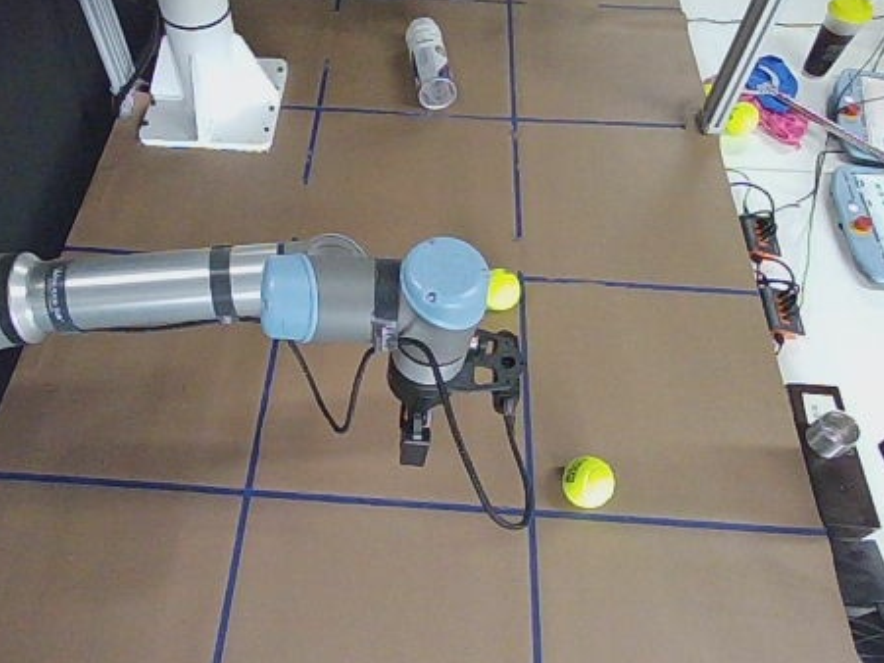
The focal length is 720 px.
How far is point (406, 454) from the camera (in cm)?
77.4
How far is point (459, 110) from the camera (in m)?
1.480
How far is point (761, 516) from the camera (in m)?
1.002
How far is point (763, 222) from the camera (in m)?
1.368
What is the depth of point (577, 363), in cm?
114.0
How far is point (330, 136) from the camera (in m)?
1.432
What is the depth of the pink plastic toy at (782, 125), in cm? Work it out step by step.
Physical span ≈ 10.4 cm
Endpoints: (761, 114), (804, 136)
Apparent span = √((804 - 761)² + (136 - 114)²) = 48 px
Depth = focal length · physical span / apparent span = 720 · 10.4 / 48 = 156.0 cm
